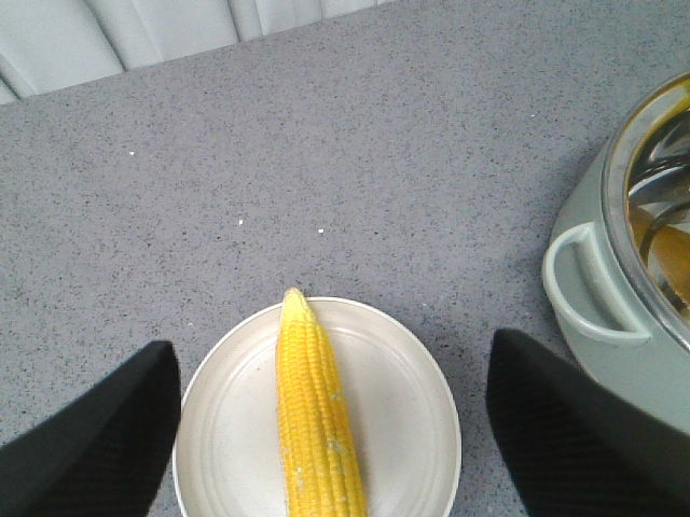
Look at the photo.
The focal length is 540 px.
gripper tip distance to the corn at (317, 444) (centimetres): 24.3
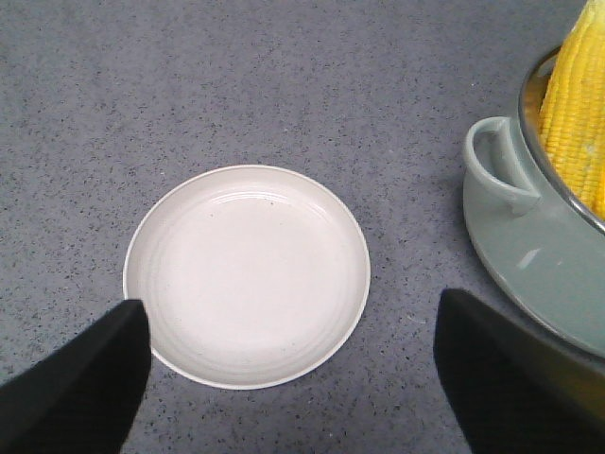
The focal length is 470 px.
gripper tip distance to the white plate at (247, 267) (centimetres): 27.8
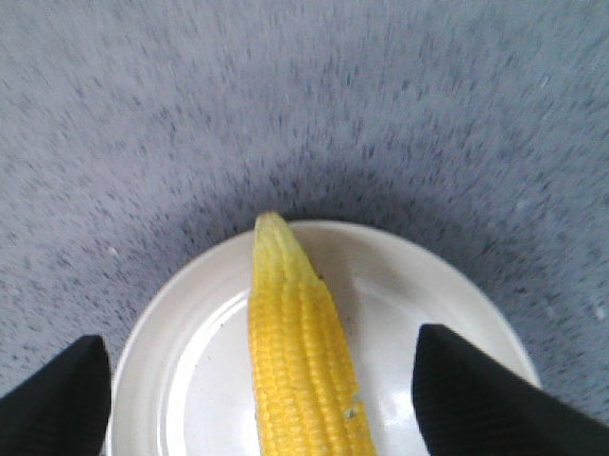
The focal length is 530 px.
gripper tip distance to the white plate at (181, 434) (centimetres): 16.0
